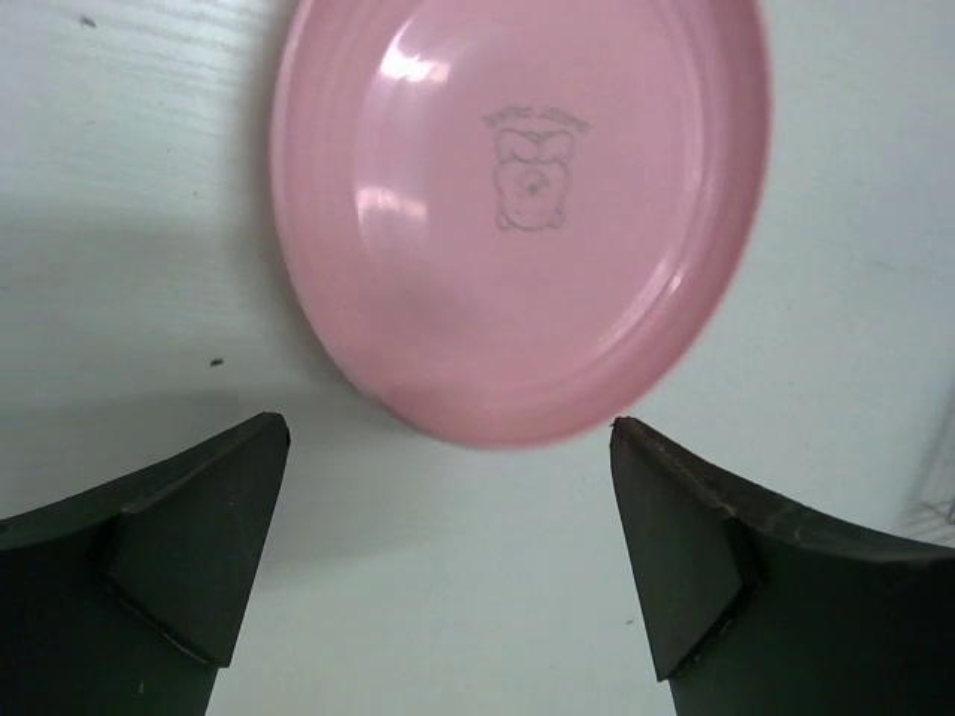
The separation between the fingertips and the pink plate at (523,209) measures 4 inches.
